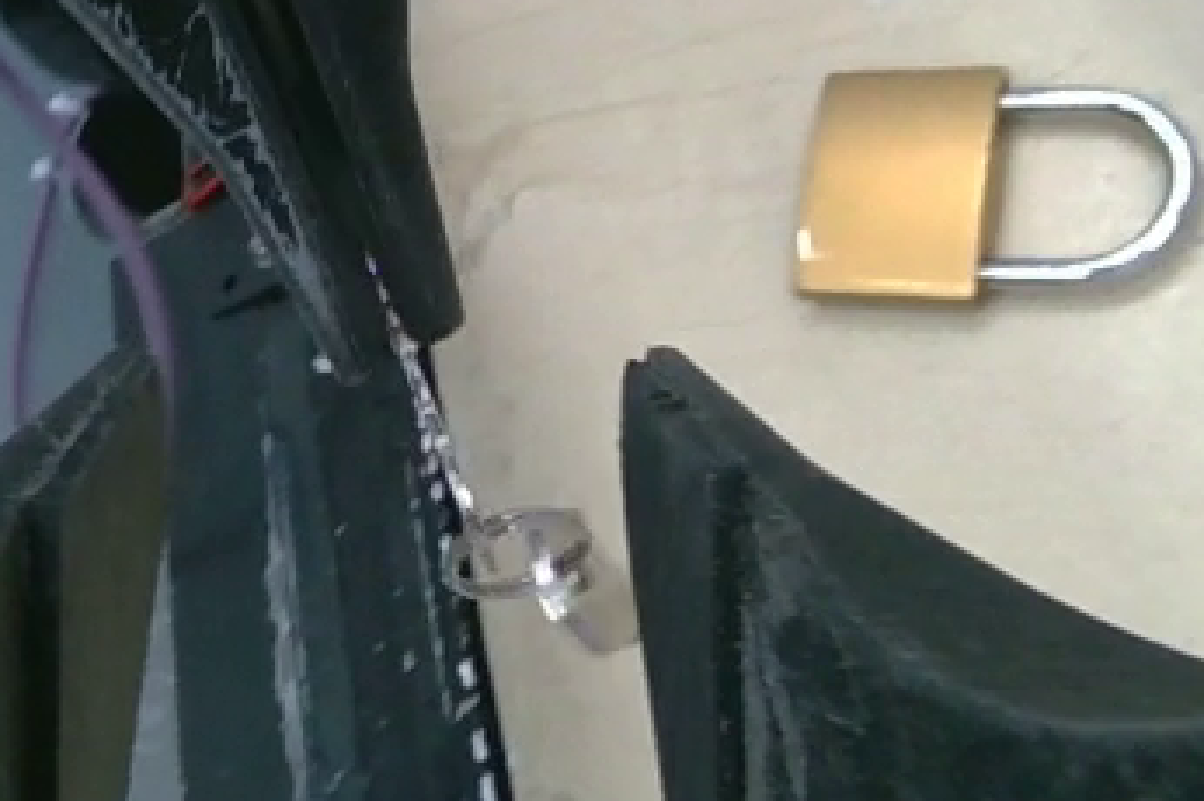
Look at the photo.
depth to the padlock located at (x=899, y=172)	16 inches.
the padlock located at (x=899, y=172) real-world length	4 inches.
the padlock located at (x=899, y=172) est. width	2 inches.
